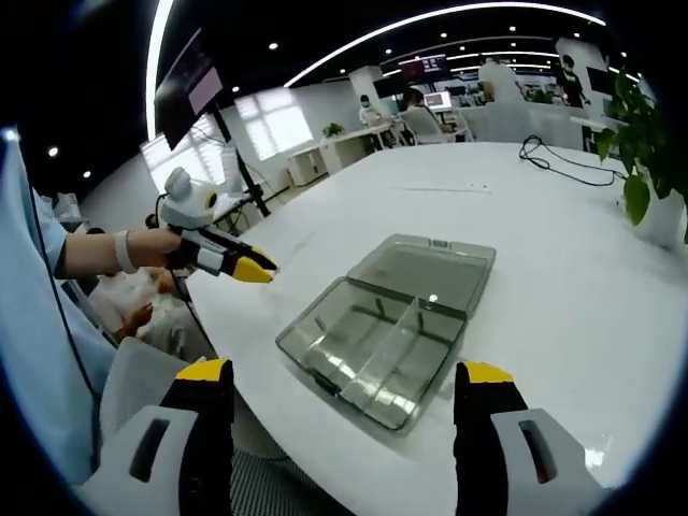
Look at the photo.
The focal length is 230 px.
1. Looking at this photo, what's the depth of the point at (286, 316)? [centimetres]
About 32.6 centimetres from the camera.
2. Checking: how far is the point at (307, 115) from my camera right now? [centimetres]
Estimated at 456.9 centimetres.
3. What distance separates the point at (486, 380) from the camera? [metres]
The point at (486, 380) sits about 0.077 metres away.
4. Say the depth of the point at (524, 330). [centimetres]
About 17.2 centimetres.
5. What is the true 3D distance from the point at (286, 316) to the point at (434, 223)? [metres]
Just about 0.302 metres.
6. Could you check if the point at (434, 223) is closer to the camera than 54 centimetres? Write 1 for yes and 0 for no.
1
